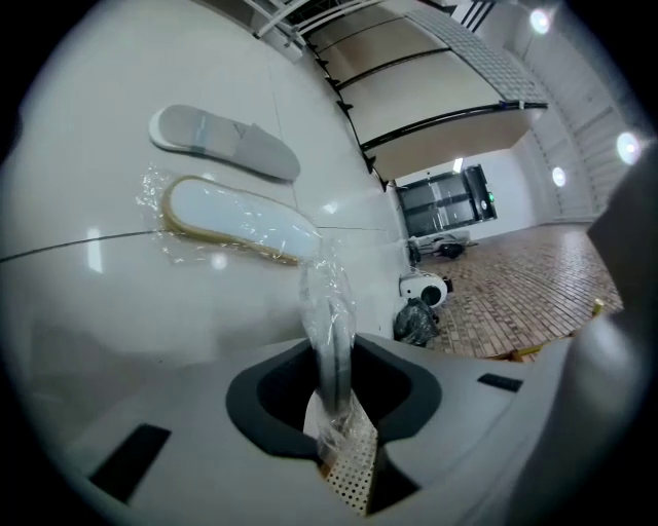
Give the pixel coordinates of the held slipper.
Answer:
(327, 292)

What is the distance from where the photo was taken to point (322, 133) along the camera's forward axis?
521mm

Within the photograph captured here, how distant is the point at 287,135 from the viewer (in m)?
0.327

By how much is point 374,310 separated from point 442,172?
5.418 metres

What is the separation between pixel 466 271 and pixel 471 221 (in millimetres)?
3316

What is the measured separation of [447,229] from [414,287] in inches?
169.22

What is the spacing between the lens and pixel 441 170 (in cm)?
380.0

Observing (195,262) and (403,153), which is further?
(403,153)

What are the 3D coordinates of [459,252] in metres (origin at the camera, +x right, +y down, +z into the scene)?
(2.440, -0.138, 2.460)

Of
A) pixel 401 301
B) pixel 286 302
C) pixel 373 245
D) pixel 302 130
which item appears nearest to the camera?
pixel 286 302

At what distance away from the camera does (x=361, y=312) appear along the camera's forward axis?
0.501 metres

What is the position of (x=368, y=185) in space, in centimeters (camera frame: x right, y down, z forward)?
(26.8, -52.7, 102.4)

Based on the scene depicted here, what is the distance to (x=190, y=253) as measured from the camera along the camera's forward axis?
0.429 feet

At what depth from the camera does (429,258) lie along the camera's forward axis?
10.061ft

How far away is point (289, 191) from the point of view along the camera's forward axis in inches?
11.52

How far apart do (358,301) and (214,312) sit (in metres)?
0.420

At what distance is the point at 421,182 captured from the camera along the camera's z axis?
13.839 feet

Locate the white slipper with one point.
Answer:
(242,222)

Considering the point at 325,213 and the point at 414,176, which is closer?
the point at 325,213
